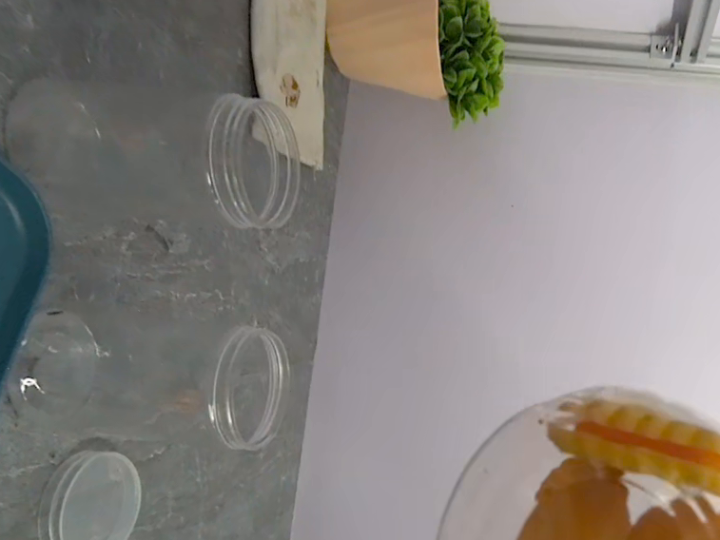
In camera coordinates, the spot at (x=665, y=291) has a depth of 0.689 m.
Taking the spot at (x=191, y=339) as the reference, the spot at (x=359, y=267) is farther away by 0.274 m.
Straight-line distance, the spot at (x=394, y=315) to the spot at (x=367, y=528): 0.235 m.
